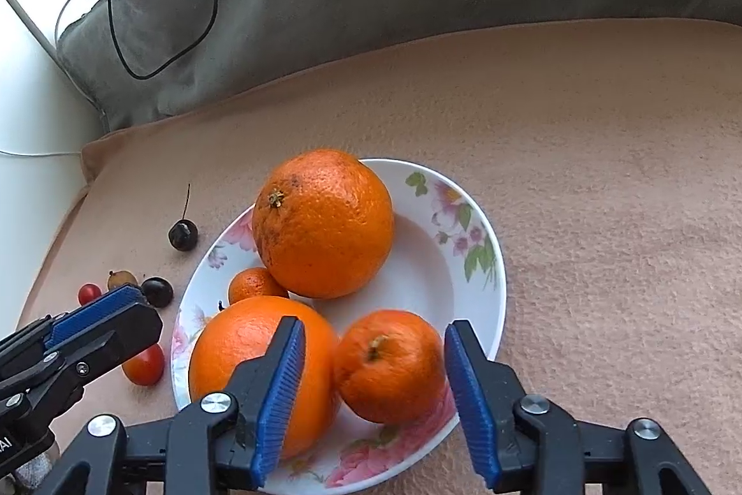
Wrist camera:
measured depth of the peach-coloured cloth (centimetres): 15.9
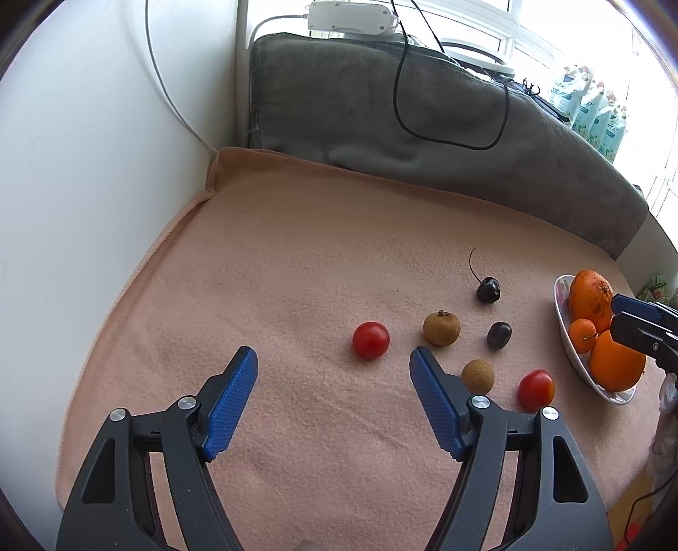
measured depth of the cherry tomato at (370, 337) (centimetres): 16.8
